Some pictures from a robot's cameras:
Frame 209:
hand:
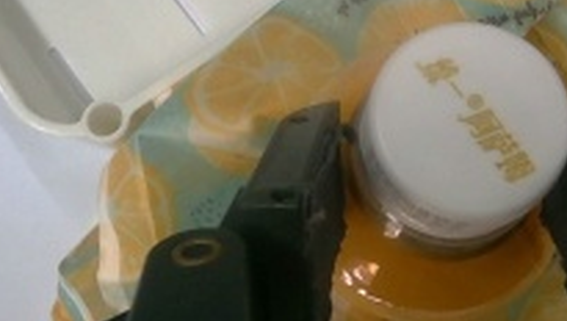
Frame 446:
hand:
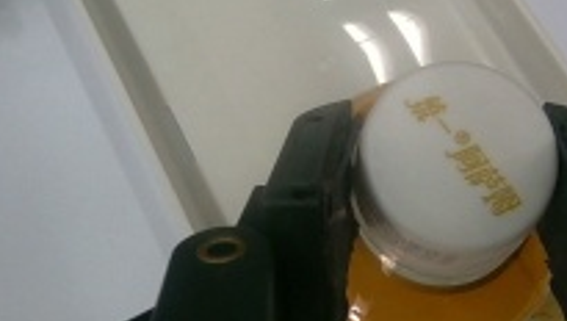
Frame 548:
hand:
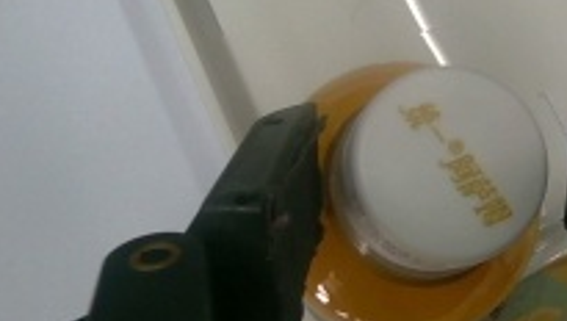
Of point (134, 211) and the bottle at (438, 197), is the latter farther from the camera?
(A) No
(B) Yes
A
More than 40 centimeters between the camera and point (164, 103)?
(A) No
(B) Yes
A
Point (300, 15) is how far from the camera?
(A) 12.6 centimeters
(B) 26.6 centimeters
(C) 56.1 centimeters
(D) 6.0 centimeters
B
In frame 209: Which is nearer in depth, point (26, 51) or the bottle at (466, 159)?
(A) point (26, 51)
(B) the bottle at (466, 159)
B
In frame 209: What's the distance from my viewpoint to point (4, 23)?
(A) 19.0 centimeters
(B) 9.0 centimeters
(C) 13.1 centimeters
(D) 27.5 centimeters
D
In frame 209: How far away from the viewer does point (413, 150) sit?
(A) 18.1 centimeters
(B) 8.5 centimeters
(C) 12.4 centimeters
B
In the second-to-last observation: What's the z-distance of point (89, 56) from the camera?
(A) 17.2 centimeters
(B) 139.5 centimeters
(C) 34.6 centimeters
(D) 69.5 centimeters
C
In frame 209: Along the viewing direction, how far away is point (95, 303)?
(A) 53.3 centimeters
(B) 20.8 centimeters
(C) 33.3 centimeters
B
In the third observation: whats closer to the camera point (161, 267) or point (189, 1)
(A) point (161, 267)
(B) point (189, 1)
A
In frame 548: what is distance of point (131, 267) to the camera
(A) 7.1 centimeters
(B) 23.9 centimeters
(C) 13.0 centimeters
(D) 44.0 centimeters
A
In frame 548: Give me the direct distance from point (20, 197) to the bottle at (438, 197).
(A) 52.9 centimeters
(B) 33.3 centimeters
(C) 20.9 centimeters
C
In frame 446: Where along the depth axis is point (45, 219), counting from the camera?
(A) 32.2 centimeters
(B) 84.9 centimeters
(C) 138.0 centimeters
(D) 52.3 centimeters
A
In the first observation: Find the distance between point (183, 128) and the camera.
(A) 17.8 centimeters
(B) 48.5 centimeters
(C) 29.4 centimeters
A
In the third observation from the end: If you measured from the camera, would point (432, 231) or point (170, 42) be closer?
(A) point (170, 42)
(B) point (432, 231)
B
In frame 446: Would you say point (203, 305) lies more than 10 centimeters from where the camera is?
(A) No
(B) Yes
A
